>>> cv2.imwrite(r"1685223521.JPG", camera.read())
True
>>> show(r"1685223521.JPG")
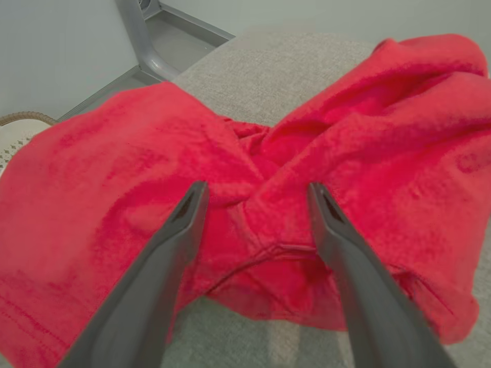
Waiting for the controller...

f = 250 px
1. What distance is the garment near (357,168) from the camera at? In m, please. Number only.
0.110
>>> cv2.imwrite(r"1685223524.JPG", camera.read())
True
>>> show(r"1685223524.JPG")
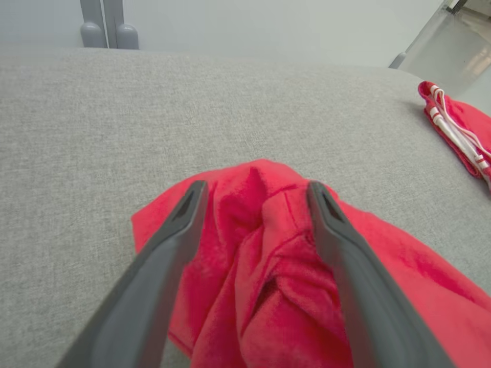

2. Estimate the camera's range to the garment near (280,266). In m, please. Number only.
0.095
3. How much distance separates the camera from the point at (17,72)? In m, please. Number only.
0.201
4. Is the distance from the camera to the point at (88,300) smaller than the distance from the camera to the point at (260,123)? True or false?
True
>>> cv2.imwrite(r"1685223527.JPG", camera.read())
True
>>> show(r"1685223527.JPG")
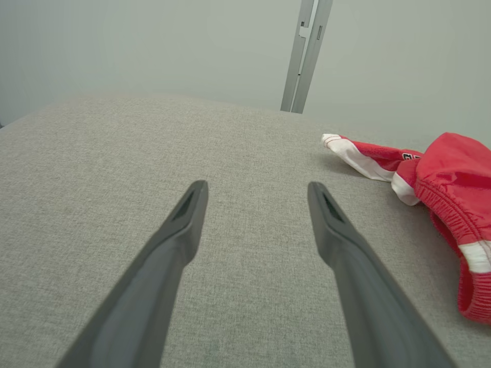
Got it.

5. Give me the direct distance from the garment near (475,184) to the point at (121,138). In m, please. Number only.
0.390
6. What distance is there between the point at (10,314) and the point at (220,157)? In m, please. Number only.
0.225
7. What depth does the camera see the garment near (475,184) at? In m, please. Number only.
0.219
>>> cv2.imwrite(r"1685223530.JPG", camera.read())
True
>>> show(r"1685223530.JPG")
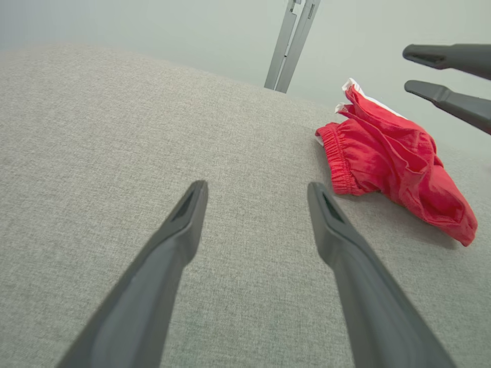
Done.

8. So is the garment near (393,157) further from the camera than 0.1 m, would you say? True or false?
True
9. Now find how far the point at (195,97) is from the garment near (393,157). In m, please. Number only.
0.251
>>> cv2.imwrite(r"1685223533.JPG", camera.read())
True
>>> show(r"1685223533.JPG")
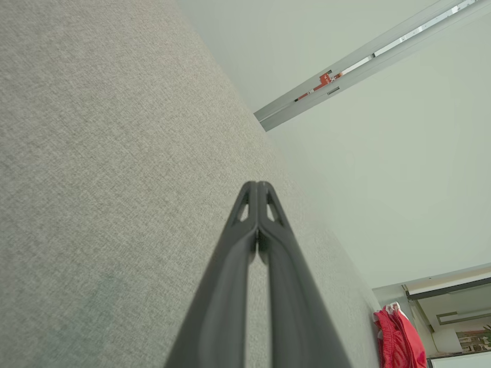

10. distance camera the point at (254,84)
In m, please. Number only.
0.718
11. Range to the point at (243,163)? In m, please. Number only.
0.311
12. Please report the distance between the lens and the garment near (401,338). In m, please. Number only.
0.455
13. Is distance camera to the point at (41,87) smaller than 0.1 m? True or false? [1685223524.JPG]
False
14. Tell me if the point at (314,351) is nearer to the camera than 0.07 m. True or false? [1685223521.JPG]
False
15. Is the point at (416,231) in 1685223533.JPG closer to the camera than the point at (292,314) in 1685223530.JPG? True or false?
False
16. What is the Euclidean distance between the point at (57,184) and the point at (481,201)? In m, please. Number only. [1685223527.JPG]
0.398
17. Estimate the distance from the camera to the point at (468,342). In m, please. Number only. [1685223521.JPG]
0.113
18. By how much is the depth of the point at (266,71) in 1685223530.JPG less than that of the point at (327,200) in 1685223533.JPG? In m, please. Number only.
0.169
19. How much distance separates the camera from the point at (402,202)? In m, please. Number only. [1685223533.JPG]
0.861
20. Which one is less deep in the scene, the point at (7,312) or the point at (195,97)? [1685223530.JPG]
point at (7,312)
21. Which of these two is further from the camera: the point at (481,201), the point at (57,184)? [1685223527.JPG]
point at (57,184)
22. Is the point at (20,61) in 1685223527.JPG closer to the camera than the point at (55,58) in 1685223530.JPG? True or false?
False
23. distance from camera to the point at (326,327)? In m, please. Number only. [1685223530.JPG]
0.171
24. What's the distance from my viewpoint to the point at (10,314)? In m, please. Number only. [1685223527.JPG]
0.160
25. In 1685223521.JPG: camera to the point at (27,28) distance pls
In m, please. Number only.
0.361
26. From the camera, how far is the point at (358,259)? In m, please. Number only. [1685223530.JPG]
0.069
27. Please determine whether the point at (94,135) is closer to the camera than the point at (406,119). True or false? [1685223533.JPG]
True
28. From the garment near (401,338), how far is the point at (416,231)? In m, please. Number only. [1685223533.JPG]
0.597
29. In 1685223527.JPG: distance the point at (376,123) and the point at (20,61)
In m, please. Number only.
1.166
